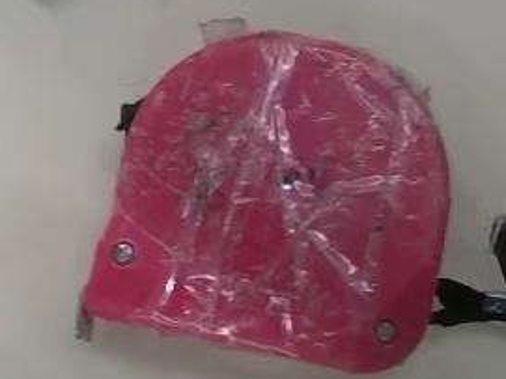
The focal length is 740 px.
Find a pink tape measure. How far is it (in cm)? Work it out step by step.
Location: (281, 196)
Edges: (119, 173), (449, 215)
Span in the image = sqrt((449 - 119)^2 + (215 - 173)^2) = 333 px
True span: about 5.7 cm
Distance from the camera = focal length * true span / span in the image = 740 * 5.7 / 333 = 12.7 cm
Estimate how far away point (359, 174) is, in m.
0.13
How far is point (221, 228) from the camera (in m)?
0.13
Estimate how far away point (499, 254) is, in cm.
10.2
